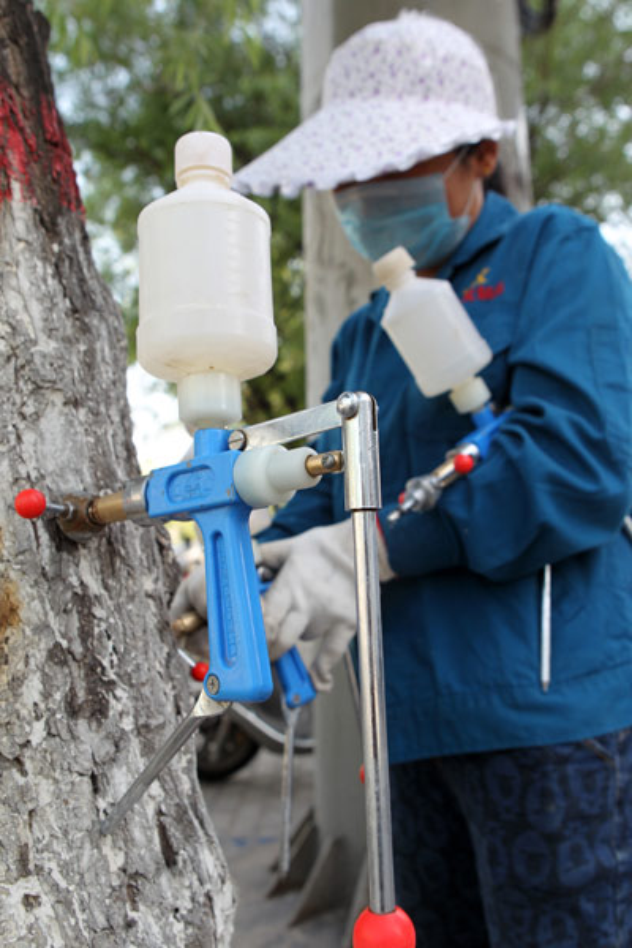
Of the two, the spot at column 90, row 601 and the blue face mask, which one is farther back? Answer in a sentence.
The blue face mask is deeper.

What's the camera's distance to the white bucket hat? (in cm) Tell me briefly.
Around 127.5cm.

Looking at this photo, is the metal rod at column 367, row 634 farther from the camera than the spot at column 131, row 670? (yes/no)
No

